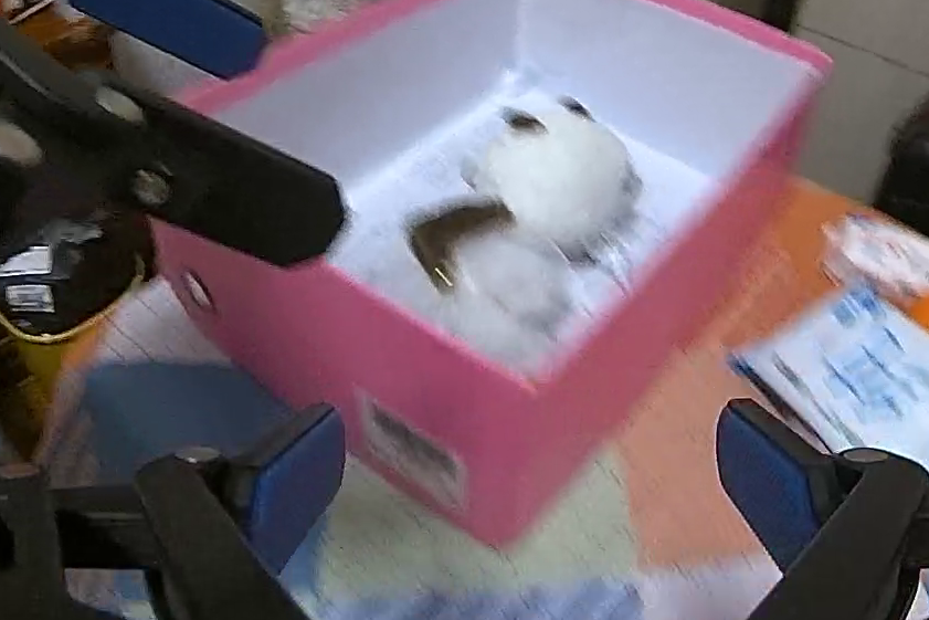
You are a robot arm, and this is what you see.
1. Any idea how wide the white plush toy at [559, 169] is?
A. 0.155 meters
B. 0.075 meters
B
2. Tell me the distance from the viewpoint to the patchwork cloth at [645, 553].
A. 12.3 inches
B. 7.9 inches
A
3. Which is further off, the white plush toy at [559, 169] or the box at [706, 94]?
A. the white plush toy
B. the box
B
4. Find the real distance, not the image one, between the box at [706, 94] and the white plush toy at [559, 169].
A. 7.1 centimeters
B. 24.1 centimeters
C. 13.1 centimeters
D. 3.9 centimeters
C
